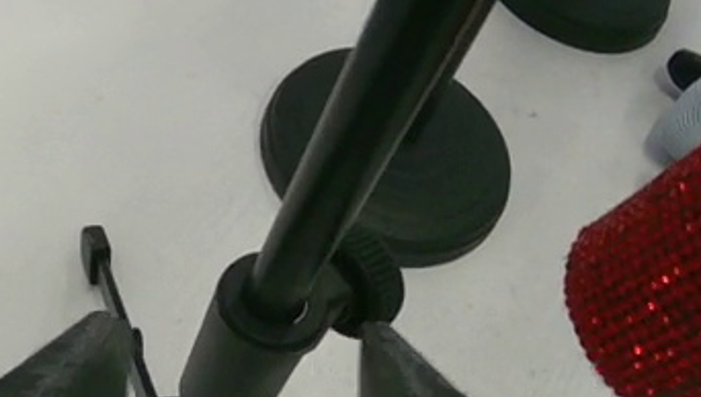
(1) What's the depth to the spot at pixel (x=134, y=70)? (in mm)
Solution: I'd estimate 377 mm.
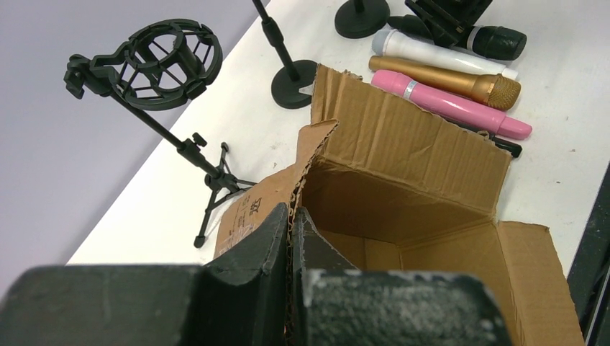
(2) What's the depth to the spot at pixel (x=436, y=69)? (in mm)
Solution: I'd estimate 485 mm.
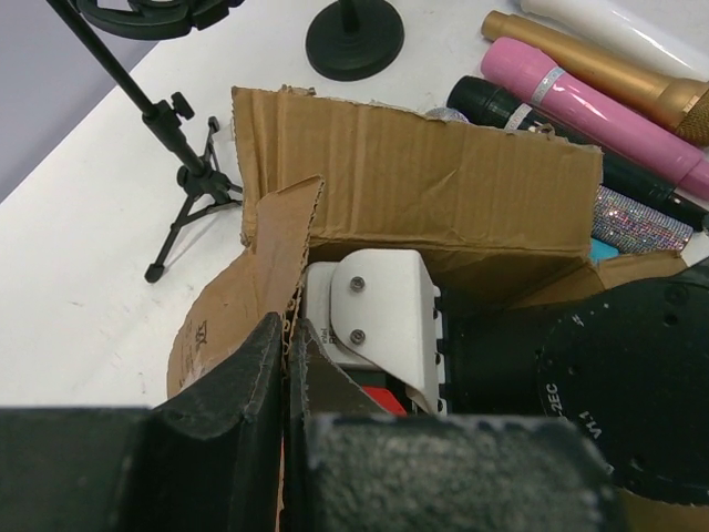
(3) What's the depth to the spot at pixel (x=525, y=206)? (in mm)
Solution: I'd estimate 246 mm.
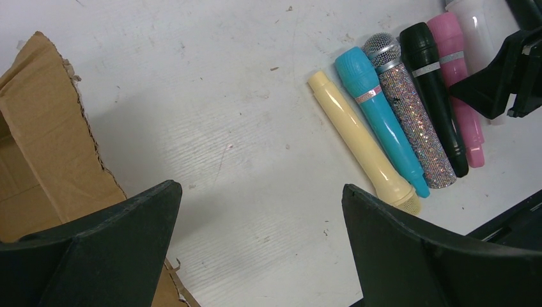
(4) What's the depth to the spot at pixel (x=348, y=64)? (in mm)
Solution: I'd estimate 367 mm.
